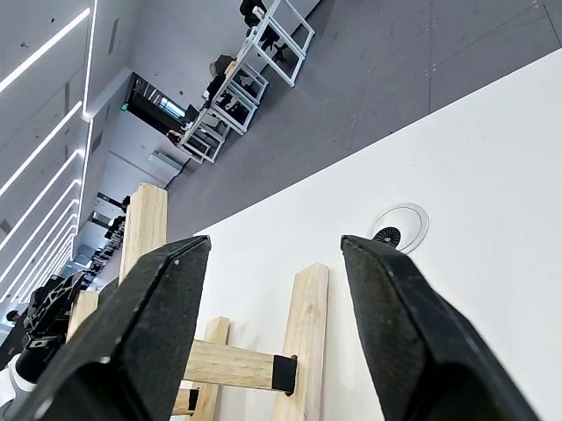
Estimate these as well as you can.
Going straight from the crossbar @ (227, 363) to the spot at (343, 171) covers 29.8 centimetres.
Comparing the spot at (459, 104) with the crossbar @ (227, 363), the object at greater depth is the spot at (459, 104).
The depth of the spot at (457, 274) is 20.6 centimetres.
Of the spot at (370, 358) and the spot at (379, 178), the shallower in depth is the spot at (370, 358).
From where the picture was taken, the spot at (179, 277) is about 7.5 centimetres away.
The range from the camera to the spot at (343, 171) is 39.7 centimetres.
